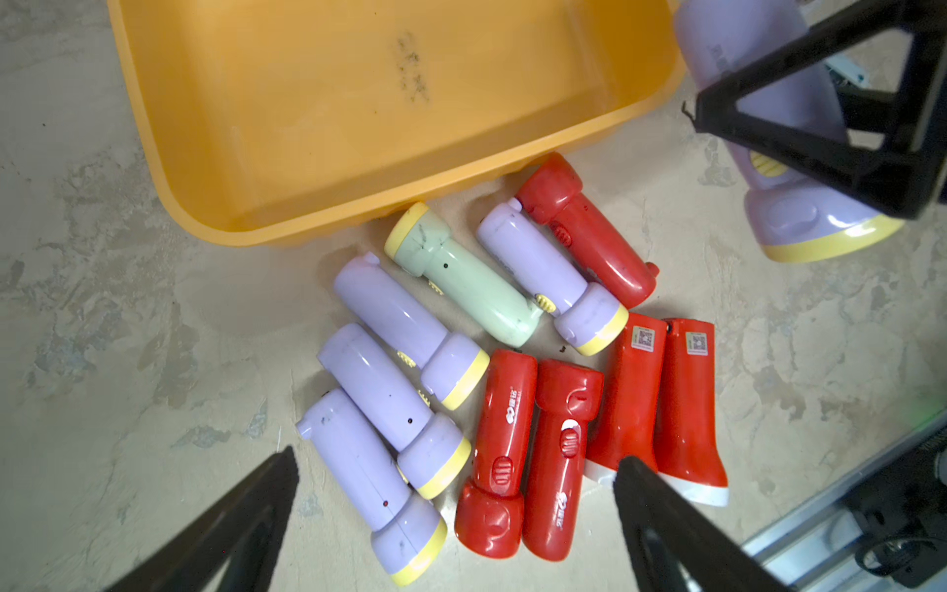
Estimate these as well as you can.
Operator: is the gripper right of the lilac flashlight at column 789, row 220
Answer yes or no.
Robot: No
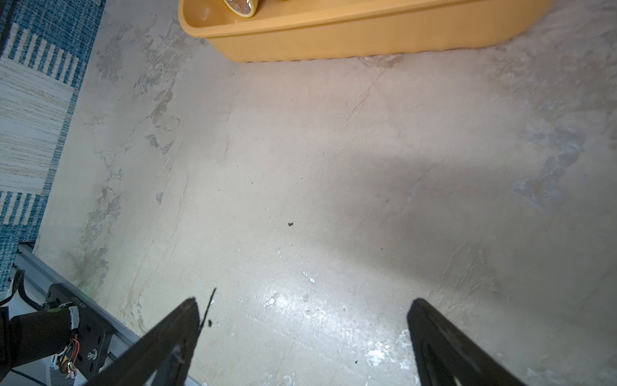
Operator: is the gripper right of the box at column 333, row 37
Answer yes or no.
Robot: No
